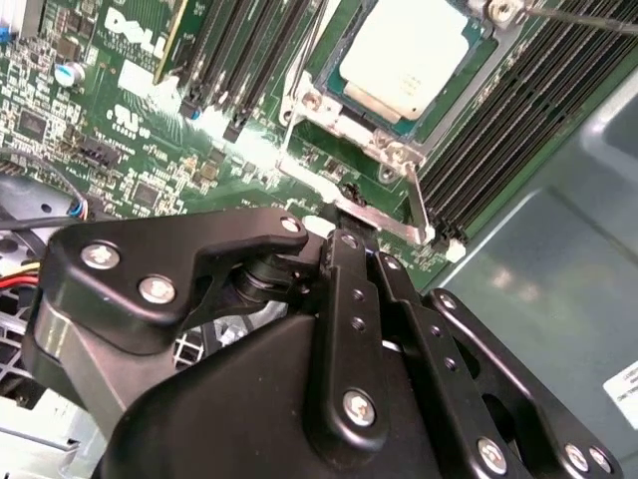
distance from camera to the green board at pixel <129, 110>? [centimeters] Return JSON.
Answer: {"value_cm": 18.1}
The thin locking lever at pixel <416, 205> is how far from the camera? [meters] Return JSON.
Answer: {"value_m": 0.188}
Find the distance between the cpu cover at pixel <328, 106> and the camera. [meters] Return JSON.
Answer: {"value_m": 0.175}
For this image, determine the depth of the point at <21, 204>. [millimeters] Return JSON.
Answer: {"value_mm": 220}
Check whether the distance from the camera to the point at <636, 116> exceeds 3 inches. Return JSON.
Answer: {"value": true}
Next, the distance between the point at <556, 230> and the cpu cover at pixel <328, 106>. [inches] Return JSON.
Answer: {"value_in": 4.5}
